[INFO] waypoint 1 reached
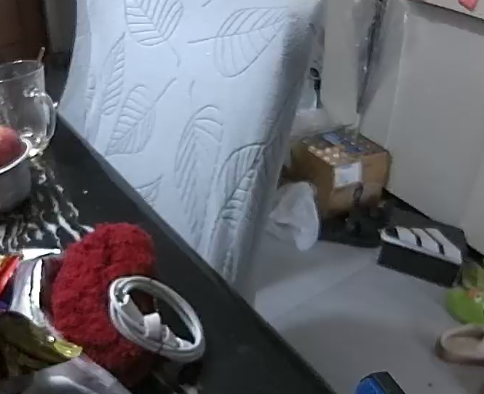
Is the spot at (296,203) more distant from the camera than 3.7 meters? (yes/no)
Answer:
No
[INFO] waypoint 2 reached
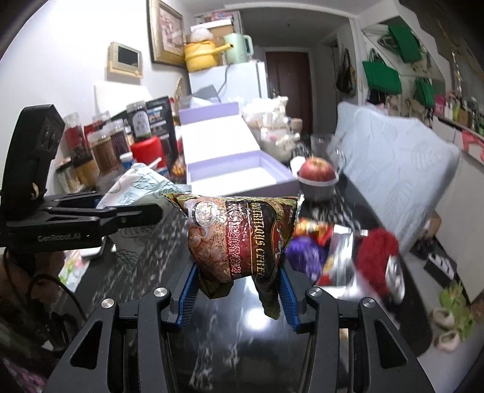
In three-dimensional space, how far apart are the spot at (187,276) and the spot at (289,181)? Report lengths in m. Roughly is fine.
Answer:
Around 0.3 meters.
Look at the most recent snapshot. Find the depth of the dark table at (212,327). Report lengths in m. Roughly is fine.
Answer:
About 0.2 meters from the camera.
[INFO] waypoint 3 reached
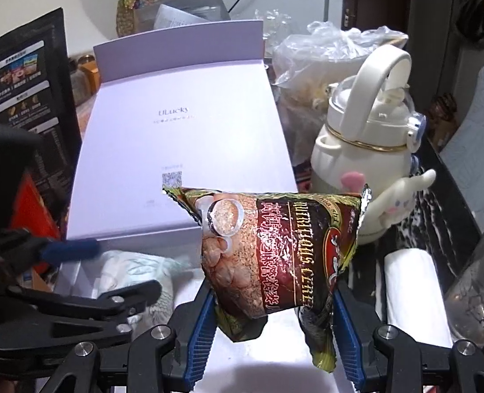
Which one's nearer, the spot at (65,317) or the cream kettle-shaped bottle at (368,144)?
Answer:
That would be the spot at (65,317).
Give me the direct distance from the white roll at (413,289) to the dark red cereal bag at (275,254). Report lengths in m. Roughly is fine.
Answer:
My estimate is 0.2 meters.
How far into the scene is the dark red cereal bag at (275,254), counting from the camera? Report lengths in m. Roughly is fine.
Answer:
Estimated at 0.1 meters.
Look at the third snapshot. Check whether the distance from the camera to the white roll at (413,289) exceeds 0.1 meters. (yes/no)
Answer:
Yes
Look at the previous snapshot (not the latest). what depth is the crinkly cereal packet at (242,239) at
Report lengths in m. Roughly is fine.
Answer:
About 0.1 meters from the camera.
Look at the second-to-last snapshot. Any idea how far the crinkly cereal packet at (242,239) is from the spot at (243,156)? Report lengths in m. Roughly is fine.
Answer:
The distance is about 0.5 meters.
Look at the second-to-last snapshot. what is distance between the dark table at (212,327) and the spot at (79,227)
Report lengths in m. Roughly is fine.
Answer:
Roughly 0.2 meters.
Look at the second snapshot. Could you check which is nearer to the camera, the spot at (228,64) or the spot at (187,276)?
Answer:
The spot at (187,276) is nearer.
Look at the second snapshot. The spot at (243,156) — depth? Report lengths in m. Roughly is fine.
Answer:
Depth: 0.5 meters.
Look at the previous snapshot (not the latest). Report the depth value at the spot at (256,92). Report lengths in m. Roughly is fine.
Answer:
Estimated at 1.0 meters.
